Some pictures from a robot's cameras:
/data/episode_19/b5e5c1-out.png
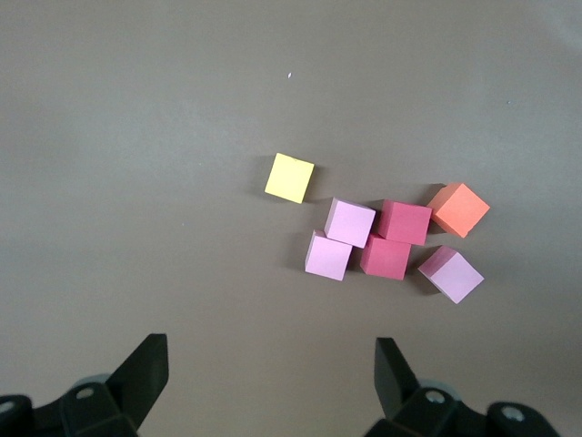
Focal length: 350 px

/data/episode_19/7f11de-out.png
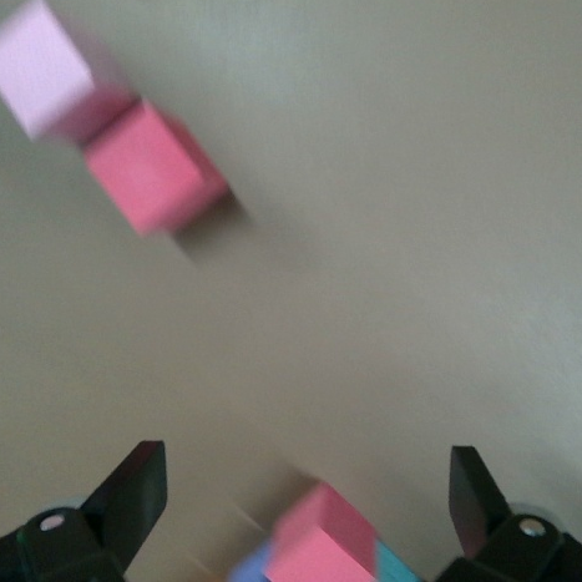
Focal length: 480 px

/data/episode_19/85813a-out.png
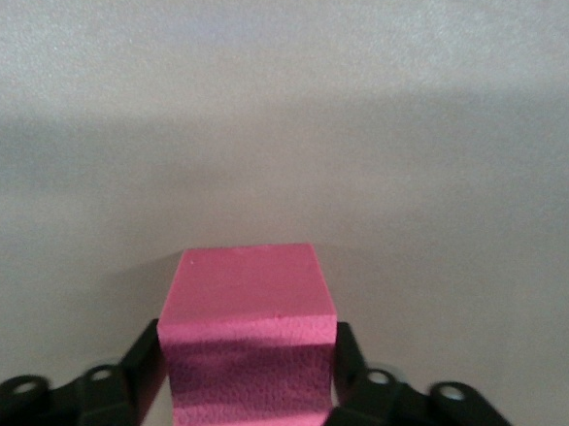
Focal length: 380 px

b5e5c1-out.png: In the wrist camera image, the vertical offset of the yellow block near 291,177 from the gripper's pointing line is 9.6 centimetres up.
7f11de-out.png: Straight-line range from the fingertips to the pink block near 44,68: 30.8 centimetres.
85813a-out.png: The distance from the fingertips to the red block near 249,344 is 3.9 centimetres.
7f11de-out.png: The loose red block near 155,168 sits 23.4 centimetres from the gripper's fingertips.
